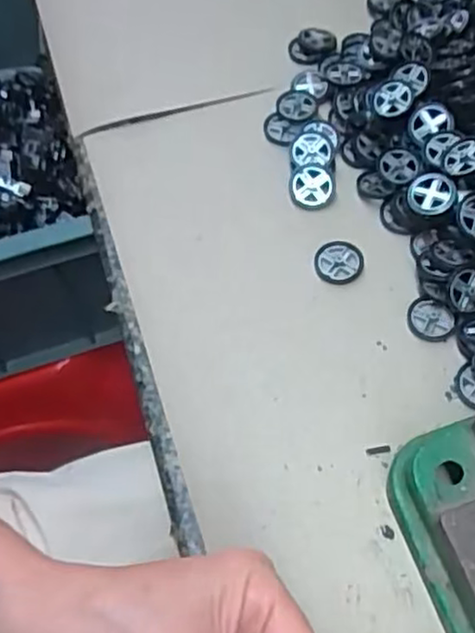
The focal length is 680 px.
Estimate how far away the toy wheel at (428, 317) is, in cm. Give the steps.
Endpoints: (406, 320), (456, 320)
True size ≈ 2.7 cm
Apparent size = 456 - 406 = 50 px
Depth = focal length · true size / apparent size = 680 · 2.7 / 50 = 36.7 cm
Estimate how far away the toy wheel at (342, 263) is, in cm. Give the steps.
Endpoints: (313, 263), (364, 263)
True size ≈ 2.9 cm
Apparent size = 364 - 313 = 51 px
Depth = focal length · true size / apparent size = 680 · 2.9 / 51 = 38.7 cm
